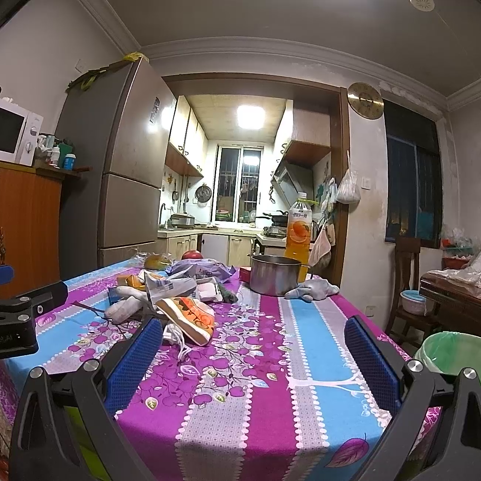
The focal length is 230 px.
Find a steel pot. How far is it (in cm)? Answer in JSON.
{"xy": [275, 273], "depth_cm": 61.0}
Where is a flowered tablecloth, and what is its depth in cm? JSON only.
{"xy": [246, 389], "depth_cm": 23.3}
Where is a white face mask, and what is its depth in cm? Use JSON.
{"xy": [176, 337], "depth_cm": 30.8}
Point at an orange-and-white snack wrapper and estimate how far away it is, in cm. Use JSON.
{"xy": [189, 312], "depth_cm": 36.2}
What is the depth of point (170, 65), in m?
1.40
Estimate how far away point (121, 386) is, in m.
0.06
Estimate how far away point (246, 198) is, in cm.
387.4
